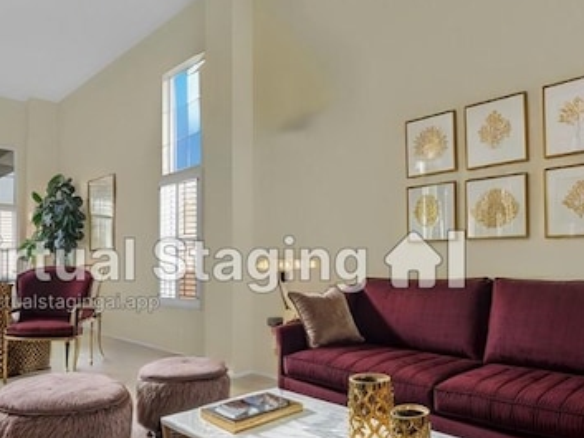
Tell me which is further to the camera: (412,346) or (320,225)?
(320,225)

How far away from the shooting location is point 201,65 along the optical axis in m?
5.08

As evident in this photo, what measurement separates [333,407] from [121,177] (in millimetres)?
4837

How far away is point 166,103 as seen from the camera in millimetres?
5413

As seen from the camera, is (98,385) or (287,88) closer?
(98,385)

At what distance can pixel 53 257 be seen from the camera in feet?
21.5

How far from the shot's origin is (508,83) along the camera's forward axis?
3.19 m

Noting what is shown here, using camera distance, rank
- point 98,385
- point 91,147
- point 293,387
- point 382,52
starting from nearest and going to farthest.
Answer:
point 98,385 → point 293,387 → point 382,52 → point 91,147

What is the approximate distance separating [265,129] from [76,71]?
143 inches

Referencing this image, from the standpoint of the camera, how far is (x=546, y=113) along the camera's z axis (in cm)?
301

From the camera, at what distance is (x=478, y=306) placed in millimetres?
2954

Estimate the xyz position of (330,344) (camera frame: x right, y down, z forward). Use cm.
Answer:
(23, 84, 303)

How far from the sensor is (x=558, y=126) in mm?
2976

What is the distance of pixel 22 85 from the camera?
6581mm

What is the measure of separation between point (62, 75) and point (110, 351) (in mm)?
4090

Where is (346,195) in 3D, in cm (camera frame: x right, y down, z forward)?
(39, -17, 382)

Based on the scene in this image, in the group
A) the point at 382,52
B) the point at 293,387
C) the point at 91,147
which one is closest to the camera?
the point at 293,387

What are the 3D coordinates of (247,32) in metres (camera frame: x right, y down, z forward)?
(-0.47, -1.76, 4.57)

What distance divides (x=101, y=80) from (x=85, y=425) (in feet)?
18.8

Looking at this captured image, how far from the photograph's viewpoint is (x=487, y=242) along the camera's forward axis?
3192mm

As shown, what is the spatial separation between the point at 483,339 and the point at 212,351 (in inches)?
94.4

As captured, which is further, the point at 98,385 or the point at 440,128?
the point at 440,128

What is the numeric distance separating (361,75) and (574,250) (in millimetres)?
1907
